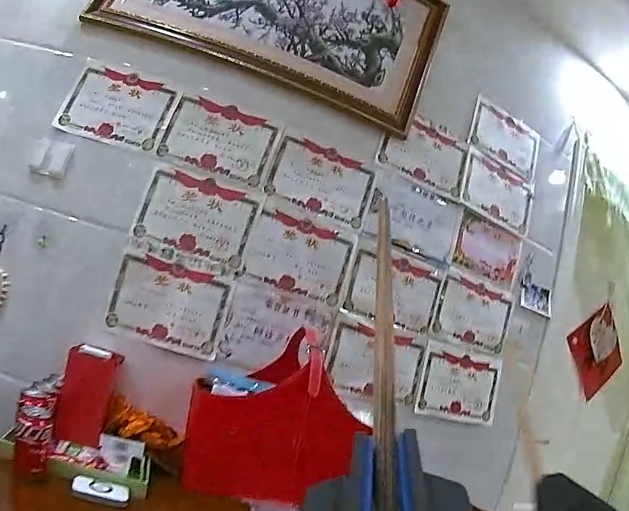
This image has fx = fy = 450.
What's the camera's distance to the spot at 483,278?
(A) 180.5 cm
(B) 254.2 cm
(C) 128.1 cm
C
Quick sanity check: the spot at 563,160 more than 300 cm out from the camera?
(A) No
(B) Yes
A
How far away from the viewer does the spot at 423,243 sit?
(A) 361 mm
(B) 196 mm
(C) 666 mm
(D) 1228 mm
D
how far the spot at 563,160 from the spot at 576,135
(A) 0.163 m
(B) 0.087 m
A
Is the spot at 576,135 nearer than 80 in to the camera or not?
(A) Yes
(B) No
A
